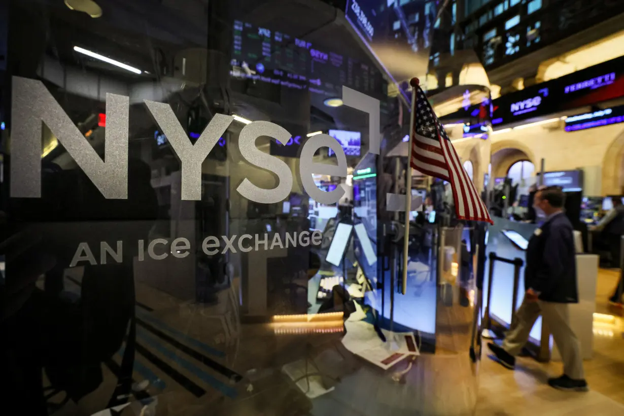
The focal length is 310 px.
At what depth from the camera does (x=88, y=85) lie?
1.46 meters

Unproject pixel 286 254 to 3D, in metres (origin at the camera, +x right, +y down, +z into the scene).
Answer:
(-0.19, 0.34, 2.28)

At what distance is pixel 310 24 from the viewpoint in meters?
2.70

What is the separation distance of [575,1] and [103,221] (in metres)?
11.7

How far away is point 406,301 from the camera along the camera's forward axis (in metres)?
4.25

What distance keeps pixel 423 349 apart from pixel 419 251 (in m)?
1.33

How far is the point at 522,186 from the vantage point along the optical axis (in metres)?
12.0

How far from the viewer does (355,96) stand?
8.19ft

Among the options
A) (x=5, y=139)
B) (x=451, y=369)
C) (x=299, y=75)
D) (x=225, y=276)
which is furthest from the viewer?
(x=451, y=369)

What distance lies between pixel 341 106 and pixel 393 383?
2.52 m

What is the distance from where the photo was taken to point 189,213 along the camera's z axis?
6.06ft

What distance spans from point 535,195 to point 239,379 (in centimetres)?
367

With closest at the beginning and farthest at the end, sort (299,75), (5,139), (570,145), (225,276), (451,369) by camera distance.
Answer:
(5,139) → (225,276) → (299,75) → (451,369) → (570,145)

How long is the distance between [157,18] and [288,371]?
2.58m

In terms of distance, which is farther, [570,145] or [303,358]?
[570,145]

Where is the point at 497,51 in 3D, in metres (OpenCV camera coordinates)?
(6.28, -5.30, 10.67)

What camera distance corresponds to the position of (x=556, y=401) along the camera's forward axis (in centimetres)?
298

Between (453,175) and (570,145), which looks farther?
(570,145)

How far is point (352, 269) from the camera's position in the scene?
292 cm

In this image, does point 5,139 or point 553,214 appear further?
point 553,214

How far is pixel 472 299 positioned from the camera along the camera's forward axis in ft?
11.2

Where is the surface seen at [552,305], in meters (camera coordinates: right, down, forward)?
(2.51, 1.01, 3.29)

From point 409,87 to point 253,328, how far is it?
289 cm
